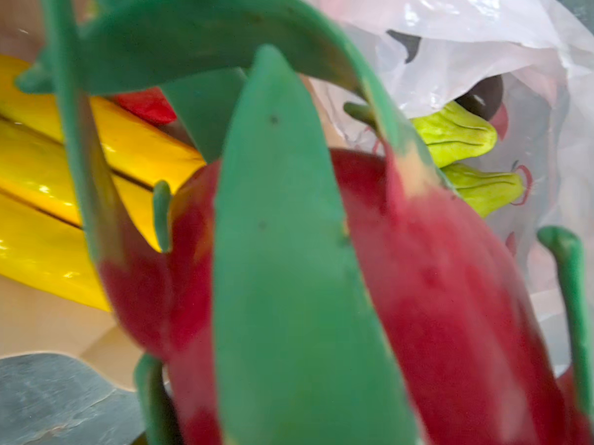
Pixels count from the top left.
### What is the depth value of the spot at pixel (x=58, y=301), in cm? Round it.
Around 23 cm.

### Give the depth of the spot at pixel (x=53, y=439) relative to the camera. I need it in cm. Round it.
28 cm from the camera.

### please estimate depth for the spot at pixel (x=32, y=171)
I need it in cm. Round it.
It's 21 cm away.

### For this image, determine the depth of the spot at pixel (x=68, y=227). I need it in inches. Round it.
Maybe 9 in.

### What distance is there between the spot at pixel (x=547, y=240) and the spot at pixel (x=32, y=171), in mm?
Somewhere around 237 mm.

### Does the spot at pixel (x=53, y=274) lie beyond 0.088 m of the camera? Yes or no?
Yes.

